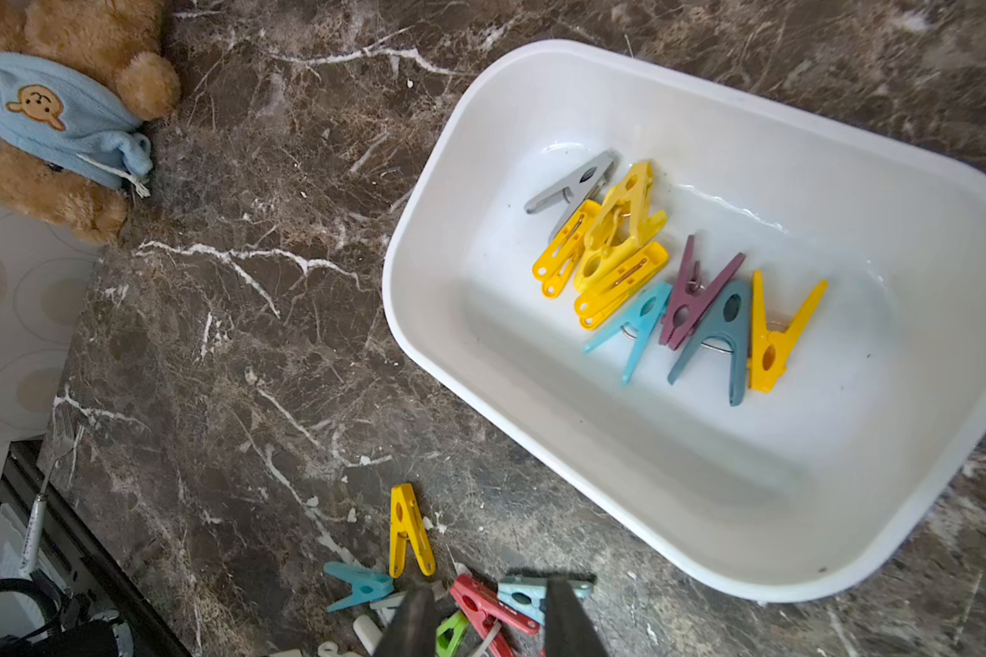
<question>The yellow clothespin near (772,344): offset from the fingertips, in the hand frame? In millimetres, please. No need to be exact. Answer in a sentence.</question>
<answer>The fingertips need to go 134 millimeters to the right, 3 millimeters up and 125 millimeters forward.</answer>
<question>how much sideways and how much vertical for the gripper to target the teal clothespin near (644,312)
In millimetres, please. No need to be exact. Tell me briefly.</question>
<answer>About 84 millimeters to the right and 6 millimeters up.</answer>
<question>How much further along its pointing direction must the tool tip go to reach the level of the teal clothespin near (644,312)? In millimetres, please. No need to be exact. Tell me briefly.</question>
<answer>158 millimeters from the fingertips.</answer>
